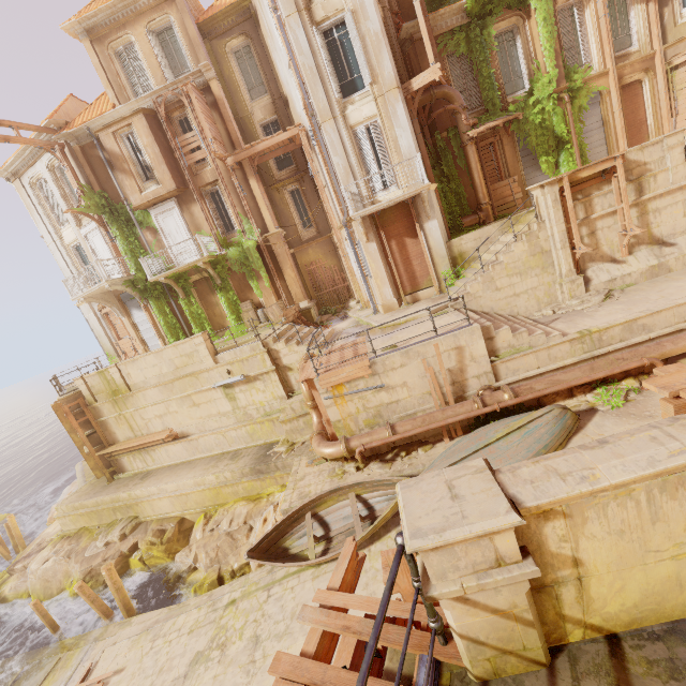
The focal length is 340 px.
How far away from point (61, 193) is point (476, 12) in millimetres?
23189

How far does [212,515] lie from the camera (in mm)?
14898

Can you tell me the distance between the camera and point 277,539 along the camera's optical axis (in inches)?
421

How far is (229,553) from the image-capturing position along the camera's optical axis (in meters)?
13.1

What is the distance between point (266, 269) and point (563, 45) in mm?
17760

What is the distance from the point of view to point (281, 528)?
35.0ft

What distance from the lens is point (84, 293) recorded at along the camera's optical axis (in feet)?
62.7

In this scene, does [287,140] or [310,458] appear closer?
[310,458]

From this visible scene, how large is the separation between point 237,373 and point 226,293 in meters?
6.55

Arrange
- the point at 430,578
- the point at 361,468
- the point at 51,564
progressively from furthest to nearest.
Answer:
1. the point at 51,564
2. the point at 361,468
3. the point at 430,578

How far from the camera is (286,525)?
35.1ft

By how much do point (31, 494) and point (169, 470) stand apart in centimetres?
2801

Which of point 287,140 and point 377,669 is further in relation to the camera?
point 287,140

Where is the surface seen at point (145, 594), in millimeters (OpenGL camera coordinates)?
(-8473, -10769, -14695)

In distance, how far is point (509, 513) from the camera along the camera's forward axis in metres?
1.81

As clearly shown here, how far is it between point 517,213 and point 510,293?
15.9ft

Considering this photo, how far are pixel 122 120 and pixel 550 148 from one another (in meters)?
21.2

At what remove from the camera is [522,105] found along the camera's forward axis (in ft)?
50.9

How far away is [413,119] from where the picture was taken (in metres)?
14.4

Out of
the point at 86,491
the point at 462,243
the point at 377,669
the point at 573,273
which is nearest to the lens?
the point at 377,669

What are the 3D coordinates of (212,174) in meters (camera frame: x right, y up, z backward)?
(-7.07, 9.16, -18.61)

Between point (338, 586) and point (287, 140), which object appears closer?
point (338, 586)

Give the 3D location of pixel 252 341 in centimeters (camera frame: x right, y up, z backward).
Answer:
(-411, 7, -1555)
